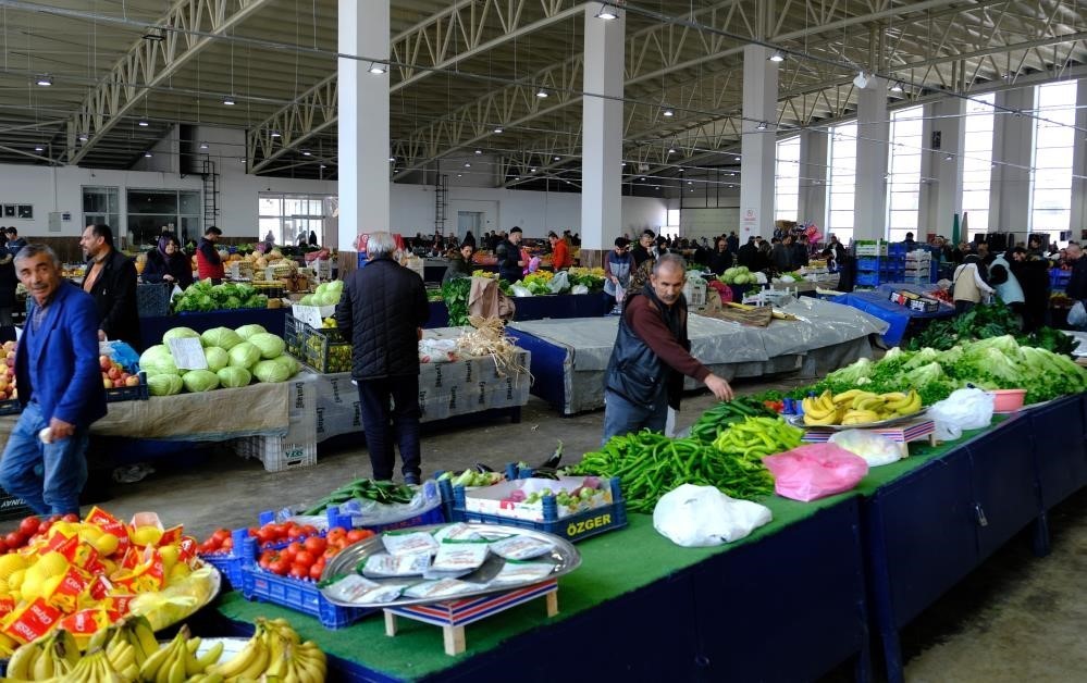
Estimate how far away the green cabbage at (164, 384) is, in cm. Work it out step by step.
Edges: (146, 385), (183, 383)
Physical span ~ 23.0 cm
Apparent span = sqrt((183 - 146)**2 + (385 - 383)**2) = 37 px
Focal length ~ 920 px
Distance from the camera = focal length * physical span / apparent span = 920 * 23.0 / 37 = 571.9 cm
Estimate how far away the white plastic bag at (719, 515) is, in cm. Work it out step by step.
Edges: (652, 512), (771, 520)
Physical span ~ 35.9 cm
Apparent span = sqrt((771 - 652)**2 + (520 - 512)**2) = 119 px
Distance from the camera = focal length * physical span / apparent span = 920 * 35.9 / 119 = 277.5 cm
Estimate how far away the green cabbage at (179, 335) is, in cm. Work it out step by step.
Edges: (162, 339), (200, 334)
Physical span ~ 26.5 cm
Apparent span = sqrt((200 - 162)**2 + (339 - 334)**2) = 38 px
Distance from the camera = focal length * physical span / apparent span = 920 * 26.5 / 38 = 641.6 cm
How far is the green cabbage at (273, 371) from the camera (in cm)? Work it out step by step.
Edges: (252, 371), (290, 370)
Physical span ~ 25.3 cm
Apparent span = sqrt((290 - 252)**2 + (371 - 370)**2) = 38 px
Distance from the camera = focal length * physical span / apparent span = 920 * 25.3 / 38 = 612.5 cm
